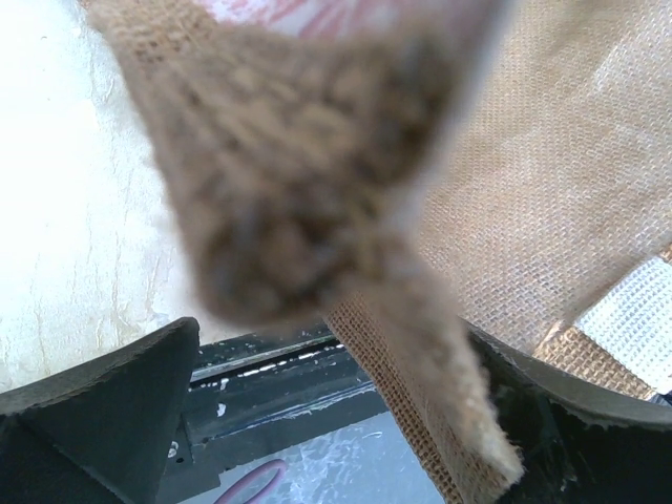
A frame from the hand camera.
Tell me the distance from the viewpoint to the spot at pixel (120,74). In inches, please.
approx. 9 in

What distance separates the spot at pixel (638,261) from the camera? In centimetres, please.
approx. 14 cm

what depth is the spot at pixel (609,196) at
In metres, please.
approx. 0.17 m

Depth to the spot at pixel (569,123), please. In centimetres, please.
approx. 20 cm

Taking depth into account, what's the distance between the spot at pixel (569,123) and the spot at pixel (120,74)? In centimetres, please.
approx. 24 cm

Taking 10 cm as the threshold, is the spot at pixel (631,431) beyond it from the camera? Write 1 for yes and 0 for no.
0

